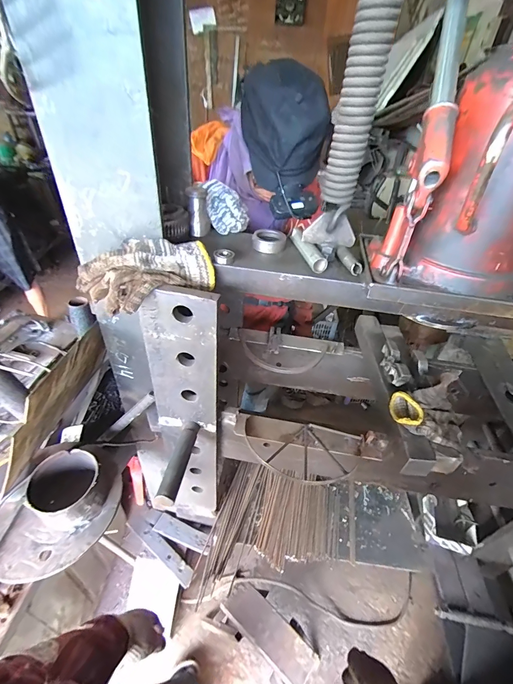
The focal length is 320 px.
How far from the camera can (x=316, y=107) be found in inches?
22.81

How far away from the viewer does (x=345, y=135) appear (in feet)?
1.441

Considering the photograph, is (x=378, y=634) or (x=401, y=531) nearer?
(x=401, y=531)

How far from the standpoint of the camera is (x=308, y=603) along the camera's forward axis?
116.9 centimetres

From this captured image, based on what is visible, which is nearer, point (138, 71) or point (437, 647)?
point (138, 71)

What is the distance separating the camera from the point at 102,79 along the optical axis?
385 mm

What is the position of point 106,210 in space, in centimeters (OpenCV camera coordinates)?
(-22.5, -19.7, 48.0)

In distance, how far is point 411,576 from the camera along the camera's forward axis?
1228 mm

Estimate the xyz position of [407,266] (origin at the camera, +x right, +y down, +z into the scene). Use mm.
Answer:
(234, -117, 496)

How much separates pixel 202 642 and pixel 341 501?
0.688 m

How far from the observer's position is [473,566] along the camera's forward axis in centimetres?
94.1

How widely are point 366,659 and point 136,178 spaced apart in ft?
2.673

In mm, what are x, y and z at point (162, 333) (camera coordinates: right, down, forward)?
(-151, -13, 515)

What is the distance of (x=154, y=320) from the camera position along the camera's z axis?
0.500 meters

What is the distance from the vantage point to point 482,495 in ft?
2.273

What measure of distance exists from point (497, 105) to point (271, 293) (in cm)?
35.3

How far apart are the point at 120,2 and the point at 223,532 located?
1133mm

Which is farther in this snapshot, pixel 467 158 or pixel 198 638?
pixel 198 638

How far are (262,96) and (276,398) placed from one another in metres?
1.458

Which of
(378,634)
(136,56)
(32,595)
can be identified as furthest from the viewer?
(378,634)

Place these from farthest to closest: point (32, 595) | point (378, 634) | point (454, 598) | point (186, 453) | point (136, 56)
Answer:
point (378, 634)
point (454, 598)
point (32, 595)
point (186, 453)
point (136, 56)

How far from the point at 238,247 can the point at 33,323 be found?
764 mm

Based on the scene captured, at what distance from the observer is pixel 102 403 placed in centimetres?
85.9
